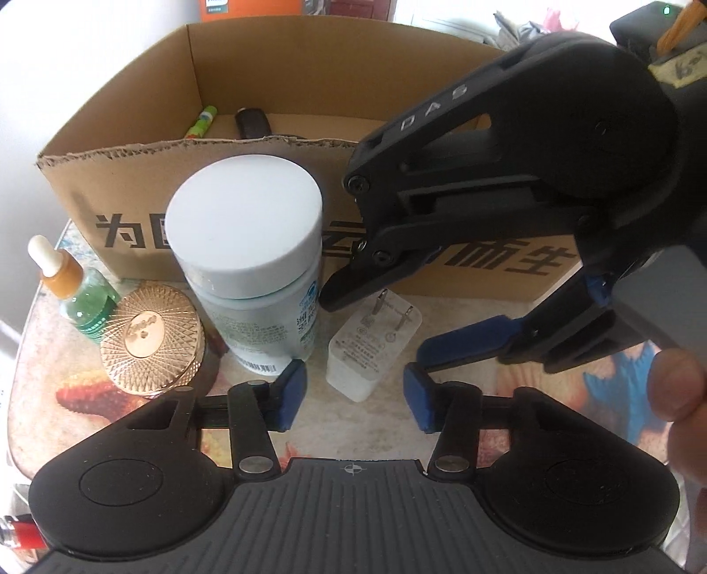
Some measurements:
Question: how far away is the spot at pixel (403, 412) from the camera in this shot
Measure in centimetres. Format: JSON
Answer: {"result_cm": 17.9}

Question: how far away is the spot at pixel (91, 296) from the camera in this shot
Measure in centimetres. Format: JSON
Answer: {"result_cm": 12.5}

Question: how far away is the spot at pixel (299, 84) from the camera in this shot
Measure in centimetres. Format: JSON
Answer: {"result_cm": 27.3}

